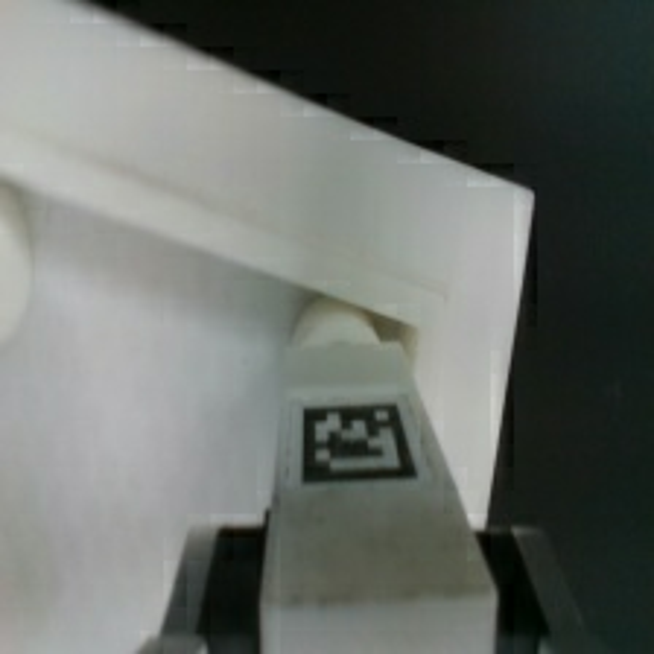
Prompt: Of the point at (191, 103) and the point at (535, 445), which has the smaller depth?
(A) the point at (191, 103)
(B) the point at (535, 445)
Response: A

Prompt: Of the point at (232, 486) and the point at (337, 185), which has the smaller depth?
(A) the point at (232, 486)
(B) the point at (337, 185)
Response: B

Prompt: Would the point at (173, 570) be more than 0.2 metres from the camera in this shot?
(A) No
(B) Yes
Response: A

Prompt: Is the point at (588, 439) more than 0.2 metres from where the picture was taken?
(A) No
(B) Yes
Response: A

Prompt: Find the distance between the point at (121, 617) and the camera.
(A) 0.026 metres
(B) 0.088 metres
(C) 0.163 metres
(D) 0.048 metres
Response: C

